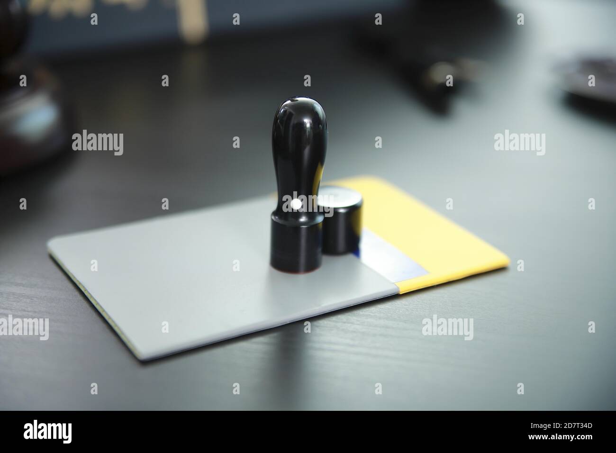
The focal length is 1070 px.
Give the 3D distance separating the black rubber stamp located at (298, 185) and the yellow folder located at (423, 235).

~0.078 m

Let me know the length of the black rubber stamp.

~0.072 m

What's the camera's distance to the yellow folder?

~0.490 m

